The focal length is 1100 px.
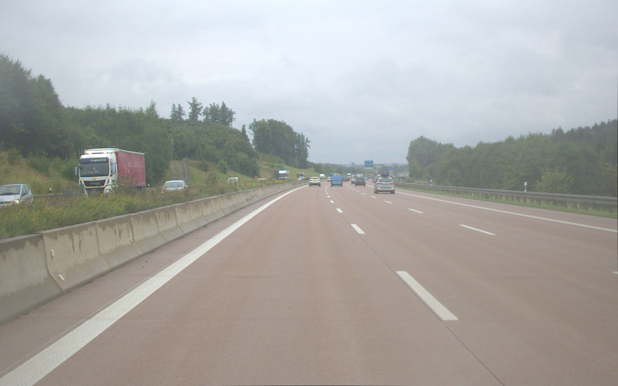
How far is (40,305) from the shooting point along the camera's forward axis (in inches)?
487

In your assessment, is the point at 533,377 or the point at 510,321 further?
the point at 510,321

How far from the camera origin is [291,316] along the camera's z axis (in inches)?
470

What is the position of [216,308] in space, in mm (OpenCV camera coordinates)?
(-1042, 1359, 12658)

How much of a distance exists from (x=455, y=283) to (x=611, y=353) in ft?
20.0

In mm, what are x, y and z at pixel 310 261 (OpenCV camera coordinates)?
(67, 1275, 19514)

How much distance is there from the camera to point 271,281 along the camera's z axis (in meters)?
15.9

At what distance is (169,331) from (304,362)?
87.7 inches

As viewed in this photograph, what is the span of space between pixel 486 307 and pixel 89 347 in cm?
512

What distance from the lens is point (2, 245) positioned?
38.6 feet

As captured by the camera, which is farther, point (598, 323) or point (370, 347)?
point (598, 323)

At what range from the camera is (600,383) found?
820 cm

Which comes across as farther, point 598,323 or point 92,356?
point 598,323

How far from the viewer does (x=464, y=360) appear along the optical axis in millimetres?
9221

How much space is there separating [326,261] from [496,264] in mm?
2966

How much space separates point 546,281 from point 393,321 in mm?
5161

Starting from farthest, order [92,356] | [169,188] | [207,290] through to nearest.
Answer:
[169,188]
[207,290]
[92,356]

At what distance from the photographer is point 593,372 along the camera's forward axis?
871cm

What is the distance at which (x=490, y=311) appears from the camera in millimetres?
12531

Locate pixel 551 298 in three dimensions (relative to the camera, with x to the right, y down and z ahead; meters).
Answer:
(3.08, 1.38, 13.88)

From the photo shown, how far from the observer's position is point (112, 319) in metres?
11.6

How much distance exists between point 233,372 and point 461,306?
494 centimetres

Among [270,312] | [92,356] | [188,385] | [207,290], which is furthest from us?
[207,290]
